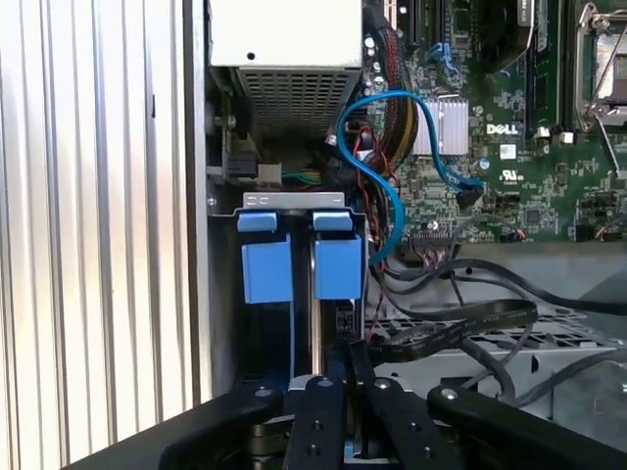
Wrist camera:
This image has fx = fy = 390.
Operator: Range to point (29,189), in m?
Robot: 0.307
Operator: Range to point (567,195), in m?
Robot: 0.321
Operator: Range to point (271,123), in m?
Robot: 0.248
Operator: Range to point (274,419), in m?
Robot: 0.102
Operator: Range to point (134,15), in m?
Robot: 0.312
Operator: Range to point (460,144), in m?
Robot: 0.306
